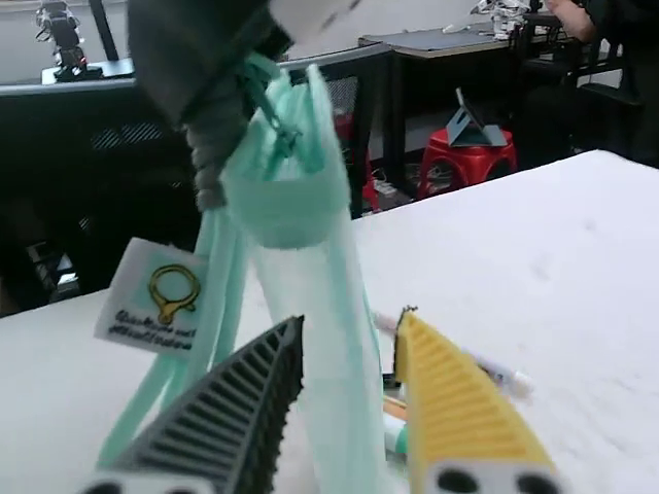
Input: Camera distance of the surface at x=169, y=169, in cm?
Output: The surface at x=169, y=169 sits about 55.6 centimeters away.
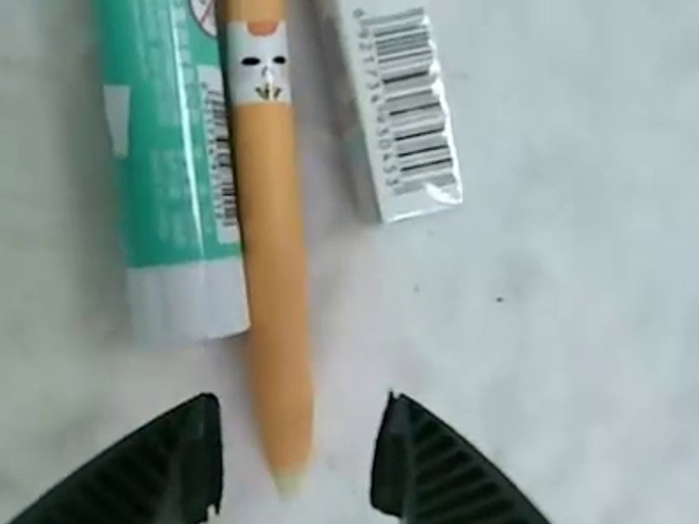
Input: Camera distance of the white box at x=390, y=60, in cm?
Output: The white box at x=390, y=60 sits about 15.0 centimeters away.
